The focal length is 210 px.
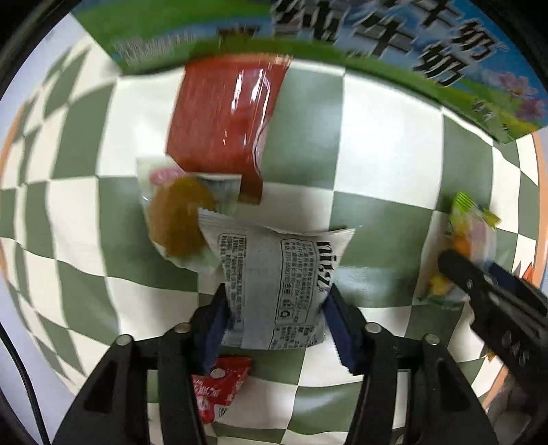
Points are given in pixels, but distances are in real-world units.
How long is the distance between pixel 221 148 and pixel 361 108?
0.09 m

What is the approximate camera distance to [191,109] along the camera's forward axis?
0.11 m

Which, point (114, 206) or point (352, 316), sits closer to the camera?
point (352, 316)

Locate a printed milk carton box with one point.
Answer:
(343, 34)

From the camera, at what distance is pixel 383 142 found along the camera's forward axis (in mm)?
113

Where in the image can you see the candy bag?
(462, 232)

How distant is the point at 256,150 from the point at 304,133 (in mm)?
31

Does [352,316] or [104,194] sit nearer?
[352,316]

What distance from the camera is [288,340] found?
10.1cm

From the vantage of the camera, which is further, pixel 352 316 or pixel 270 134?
pixel 270 134

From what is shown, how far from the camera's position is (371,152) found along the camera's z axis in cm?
11.4

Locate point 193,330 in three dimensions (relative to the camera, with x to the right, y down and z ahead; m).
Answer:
(-0.030, 0.037, 0.068)

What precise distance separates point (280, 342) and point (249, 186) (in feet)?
0.29

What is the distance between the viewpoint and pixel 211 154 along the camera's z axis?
11.3 cm

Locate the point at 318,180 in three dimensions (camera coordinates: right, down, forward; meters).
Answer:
(0.026, -0.030, 0.119)

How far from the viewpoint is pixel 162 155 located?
0.375ft

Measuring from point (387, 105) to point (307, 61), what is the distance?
0.06 m

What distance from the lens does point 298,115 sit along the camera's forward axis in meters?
0.11

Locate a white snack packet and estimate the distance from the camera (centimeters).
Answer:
[274,274], 9.1 centimeters

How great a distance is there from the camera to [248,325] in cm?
9.4

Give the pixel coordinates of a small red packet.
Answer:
[219,390]

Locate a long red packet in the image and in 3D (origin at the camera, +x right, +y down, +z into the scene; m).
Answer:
(219, 116), at (-0.033, -0.069, 0.109)
